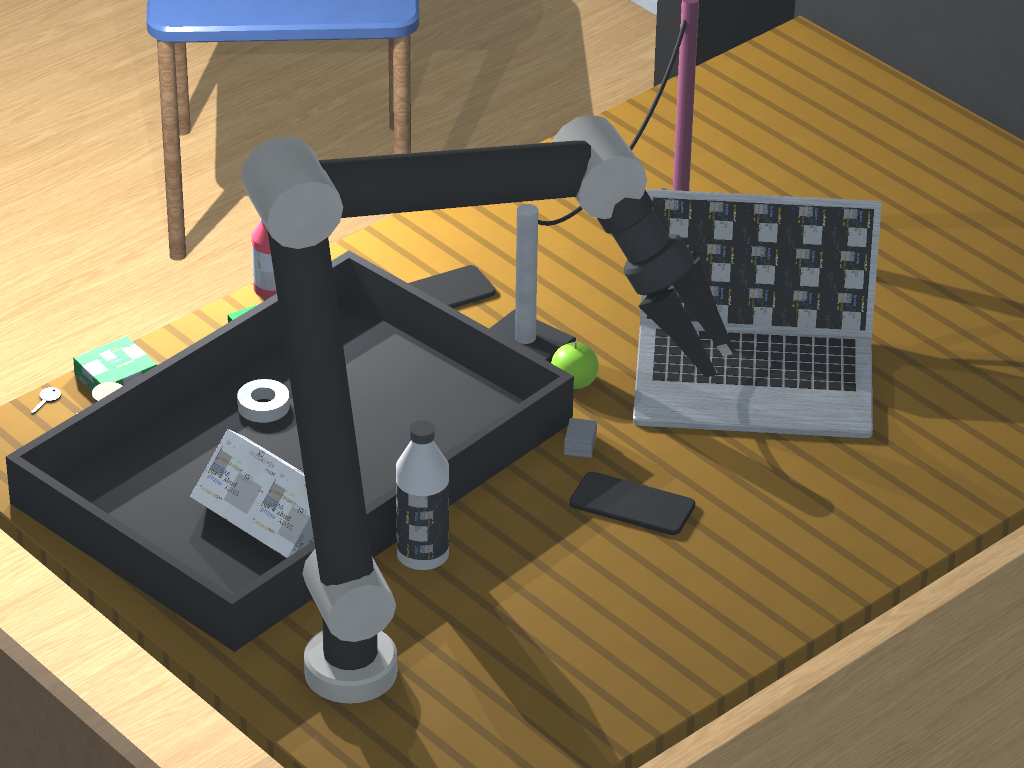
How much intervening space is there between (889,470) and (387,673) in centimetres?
75.0

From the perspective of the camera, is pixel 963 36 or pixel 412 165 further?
pixel 963 36

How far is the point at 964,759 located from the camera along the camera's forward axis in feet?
16.07

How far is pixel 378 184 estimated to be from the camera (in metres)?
3.65

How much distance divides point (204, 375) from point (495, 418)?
0.38 metres

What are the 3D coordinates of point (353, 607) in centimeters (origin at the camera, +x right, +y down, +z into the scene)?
(-18.0, 25.4, 393.6)

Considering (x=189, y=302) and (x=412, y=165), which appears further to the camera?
(x=189, y=302)

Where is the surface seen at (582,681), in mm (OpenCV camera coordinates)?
(82, 348, 4054)

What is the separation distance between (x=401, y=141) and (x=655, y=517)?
1577mm

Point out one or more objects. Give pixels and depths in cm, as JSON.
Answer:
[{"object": "block", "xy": [580, 437], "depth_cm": 437.6}, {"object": "bottle", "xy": [422, 501], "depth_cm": 414.3}]

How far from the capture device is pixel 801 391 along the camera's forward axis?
176.31 inches

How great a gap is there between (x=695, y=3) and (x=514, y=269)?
0.44 metres

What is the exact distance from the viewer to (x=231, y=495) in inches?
166.80

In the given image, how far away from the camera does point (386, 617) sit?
3.96 metres

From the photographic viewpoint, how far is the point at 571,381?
14.424 ft

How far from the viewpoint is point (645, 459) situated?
14.380 feet

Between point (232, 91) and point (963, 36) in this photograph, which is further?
point (232, 91)

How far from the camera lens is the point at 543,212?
4.81 meters
